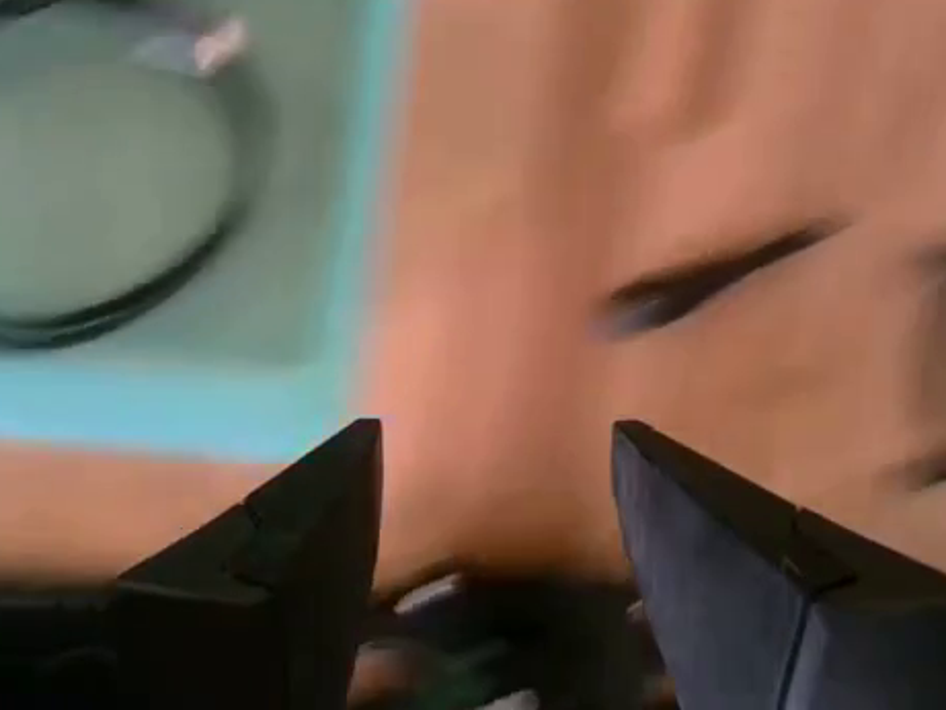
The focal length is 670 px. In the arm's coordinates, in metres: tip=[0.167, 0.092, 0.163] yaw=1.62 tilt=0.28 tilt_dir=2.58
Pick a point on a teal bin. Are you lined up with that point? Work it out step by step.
Teal bin: pixel (9, 159)
Spot straight below the gripper: (409, 346)
Offset right in the picture ≈ -0.141 m
Offset up in the picture ≈ 0.071 m
Picture right, in the arm's axes = (cos(yaw), sin(yaw)) = (cos(1.62), sin(1.62)) = (-0.049, 0.999)
Picture up, in the arm's axes = (-sin(yaw), cos(yaw)) = (-0.999, -0.049)
Move = offset right · picture right + offset up · picture up = -0.141 · (-0.049, 0.999) + 0.071 · (-0.999, -0.049) = (-0.064, -0.144) m
Goal = tip + move = (0.167, 0.092) + (-0.064, -0.144) = (0.103, -0.052) m
Length of the move = √((-0.064)² + (-0.144)²) = 0.158 m
Lined up (within 0.02 m)? 0.158 ≥ 0.02, so no
